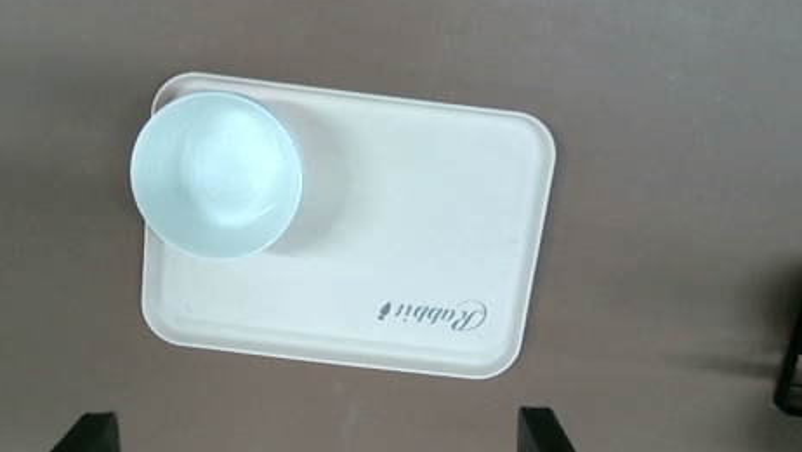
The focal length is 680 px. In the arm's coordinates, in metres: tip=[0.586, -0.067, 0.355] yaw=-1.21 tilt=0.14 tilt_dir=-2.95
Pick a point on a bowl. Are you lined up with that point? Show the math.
Bowl: pixel (217, 176)
Going straight down, the gripper lands at: (361, 144)
Error right in the image ≈ -0.108 m
Error up in the image ≈ -0.019 m
Image right, in the arm's axes = (cos(yaw), sin(yaw)) = (cos(-1.21), sin(-1.21)) = (0.353, -0.936)
Image up, in the arm's axes = (-sin(yaw), cos(yaw)) = (0.936, 0.353)
Move = error right × image right + error up × image up = -0.108 × (0.353, -0.936) + (-0.019) × (0.936, 0.353) = (-0.056, 0.094) m
Goal = tip + move = (0.586, -0.067) + (-0.056, 0.094) = (0.530, 0.027) m
Length of the move = √((-0.056)² + 0.094²) = 0.109 m
Lined up (within 0.02 m)? 0.109 ≥ 0.02, so no
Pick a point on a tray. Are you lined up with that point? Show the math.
Tray: pixel (394, 247)
Going straight down, the gripper lands at: (361, 144)
Error right in the image ≈ 0.024 m
Error up in the image ≈ -0.083 m
Image right, in the arm's axes = (cos(yaw), sin(yaw)) = (cos(-1.21), sin(-1.21)) = (0.353, -0.936)
Image up, in the arm's axes = (-sin(yaw), cos(yaw)) = (0.936, 0.353)
Move = error right × image right + error up × image up = 0.024 × (0.353, -0.936) + (-0.083) × (0.936, 0.353) = (-0.069, -0.052) m
Goal = tip + move = (0.586, -0.067) + (-0.069, -0.052) = (0.517, -0.119) m
Length of the move = √((-0.069)² + (-0.052)²) = 0.086 m
Lined up (within 0.02 m)? 0.086 ≥ 0.02, so no
